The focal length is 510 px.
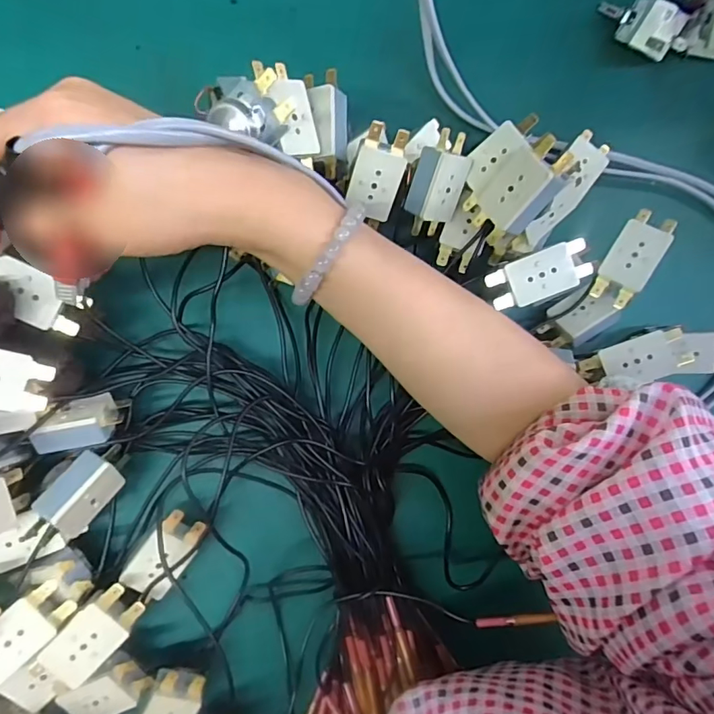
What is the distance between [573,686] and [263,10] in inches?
17.19

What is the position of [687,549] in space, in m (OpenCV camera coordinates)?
(0.124, 0.072, 0.190)

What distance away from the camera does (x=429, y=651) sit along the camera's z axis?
0.308 m

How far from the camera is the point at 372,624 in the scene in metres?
0.301

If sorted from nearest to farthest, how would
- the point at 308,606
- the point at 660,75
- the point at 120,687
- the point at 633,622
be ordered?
the point at 633,622 < the point at 120,687 < the point at 308,606 < the point at 660,75

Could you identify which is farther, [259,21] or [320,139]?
[259,21]

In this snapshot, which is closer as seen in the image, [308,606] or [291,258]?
[291,258]

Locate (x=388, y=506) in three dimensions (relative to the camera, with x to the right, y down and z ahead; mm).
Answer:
(20, 94, 318)

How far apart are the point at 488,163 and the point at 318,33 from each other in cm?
16.3

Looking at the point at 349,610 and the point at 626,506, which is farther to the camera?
the point at 349,610

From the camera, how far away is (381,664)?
299 mm

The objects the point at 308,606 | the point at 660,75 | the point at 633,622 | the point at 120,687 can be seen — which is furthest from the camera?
the point at 660,75

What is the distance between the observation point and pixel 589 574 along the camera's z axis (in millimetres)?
218

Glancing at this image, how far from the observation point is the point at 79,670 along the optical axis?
261mm

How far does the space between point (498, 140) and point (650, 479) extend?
0.643 feet

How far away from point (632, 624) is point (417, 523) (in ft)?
0.485

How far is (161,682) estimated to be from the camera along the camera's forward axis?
0.921 feet

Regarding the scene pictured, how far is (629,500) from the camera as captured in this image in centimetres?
20.3

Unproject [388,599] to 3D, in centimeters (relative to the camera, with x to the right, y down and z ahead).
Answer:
(1.9, 14.2, 29.6)

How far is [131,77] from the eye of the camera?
0.347 meters

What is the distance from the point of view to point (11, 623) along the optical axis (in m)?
0.258

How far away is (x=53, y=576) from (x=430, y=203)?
292 millimetres

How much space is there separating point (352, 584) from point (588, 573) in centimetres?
13.6
